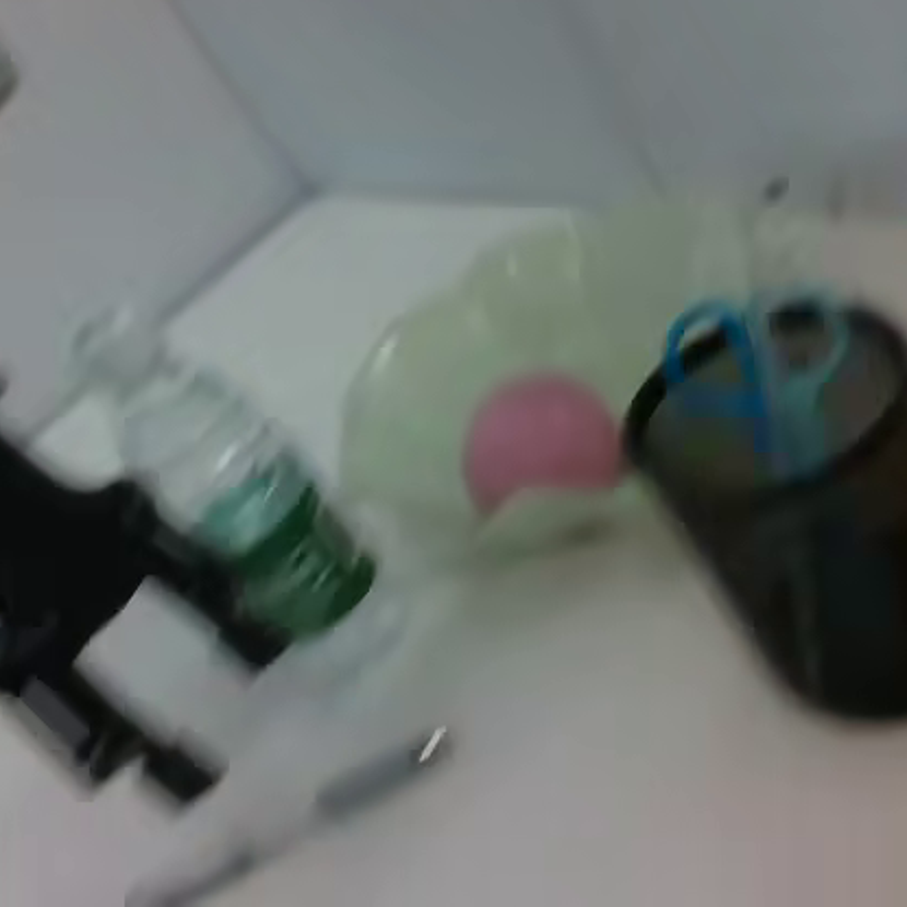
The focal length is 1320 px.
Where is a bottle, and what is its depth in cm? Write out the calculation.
Location: (265, 516)
Endpoints: (96, 316), (339, 617)
Span in the image = sqrt((339 - 96)^2 + (617 - 316)^2) = 387 px
Real span: about 15.2 cm
Depth = focal length * real span / span in the image = 1320 * 15.2 / 387 = 51.8 cm
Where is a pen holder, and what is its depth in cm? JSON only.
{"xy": [831, 525], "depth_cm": 35.0}
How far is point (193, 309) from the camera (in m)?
0.971
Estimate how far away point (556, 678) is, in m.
0.478
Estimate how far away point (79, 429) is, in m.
0.909
